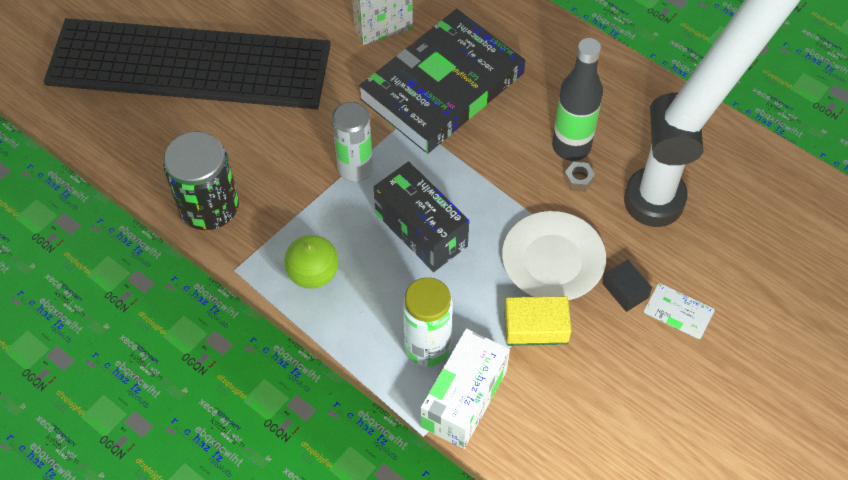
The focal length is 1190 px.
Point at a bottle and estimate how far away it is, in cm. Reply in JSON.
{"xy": [579, 105], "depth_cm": 167.2}
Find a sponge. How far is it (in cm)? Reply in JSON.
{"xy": [537, 321], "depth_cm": 160.9}
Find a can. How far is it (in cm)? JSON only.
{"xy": [352, 141], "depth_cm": 167.8}
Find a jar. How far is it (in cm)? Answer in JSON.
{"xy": [427, 321], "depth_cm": 150.0}
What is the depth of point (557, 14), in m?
1.936
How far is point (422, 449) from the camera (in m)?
2.360
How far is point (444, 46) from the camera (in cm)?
185.8
